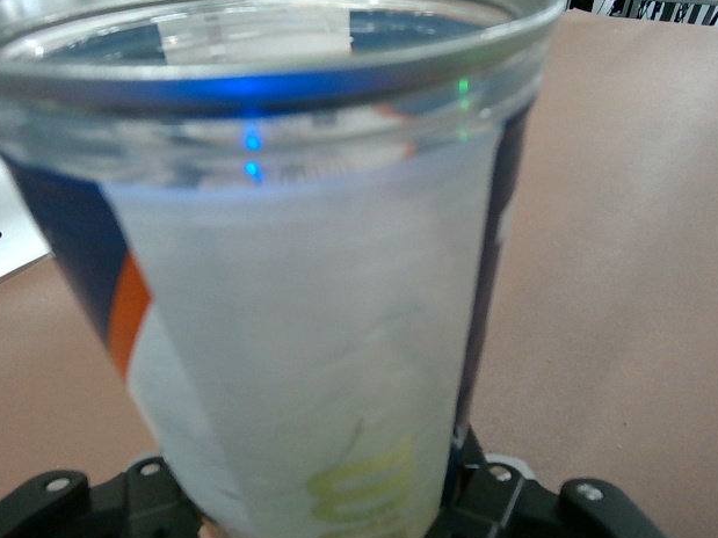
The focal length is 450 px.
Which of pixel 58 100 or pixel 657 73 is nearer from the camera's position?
pixel 58 100

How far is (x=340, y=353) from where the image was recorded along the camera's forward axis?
0.09 metres

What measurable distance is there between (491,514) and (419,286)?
0.05m

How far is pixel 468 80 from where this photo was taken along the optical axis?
0.16 m

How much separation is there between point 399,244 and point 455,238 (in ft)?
0.07

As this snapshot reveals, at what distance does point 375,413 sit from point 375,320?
0.02 m

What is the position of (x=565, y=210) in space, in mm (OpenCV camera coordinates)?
(188, -53, 406)

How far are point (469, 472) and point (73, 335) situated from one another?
298 mm

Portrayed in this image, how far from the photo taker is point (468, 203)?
0.12 metres

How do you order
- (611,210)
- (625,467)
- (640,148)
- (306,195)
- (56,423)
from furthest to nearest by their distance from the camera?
(640,148)
(611,210)
(56,423)
(625,467)
(306,195)

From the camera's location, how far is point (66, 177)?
8.2 cm

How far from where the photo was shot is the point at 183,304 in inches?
3.17

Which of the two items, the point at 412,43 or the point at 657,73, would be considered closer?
the point at 412,43

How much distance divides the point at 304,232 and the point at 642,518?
0.304 ft

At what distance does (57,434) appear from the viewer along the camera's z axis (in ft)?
0.84

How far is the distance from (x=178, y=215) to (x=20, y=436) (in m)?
0.26

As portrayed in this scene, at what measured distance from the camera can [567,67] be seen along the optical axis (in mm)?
721

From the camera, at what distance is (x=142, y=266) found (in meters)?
0.08

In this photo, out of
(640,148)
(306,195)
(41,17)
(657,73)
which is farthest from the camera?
(657,73)

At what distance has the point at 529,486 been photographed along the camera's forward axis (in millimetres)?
107

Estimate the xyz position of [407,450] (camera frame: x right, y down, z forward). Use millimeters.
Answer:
(11, 41, 102)

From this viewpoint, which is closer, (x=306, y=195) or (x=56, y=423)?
(x=306, y=195)

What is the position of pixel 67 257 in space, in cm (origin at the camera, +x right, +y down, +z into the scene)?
(-5.7, -0.2, 8.8)
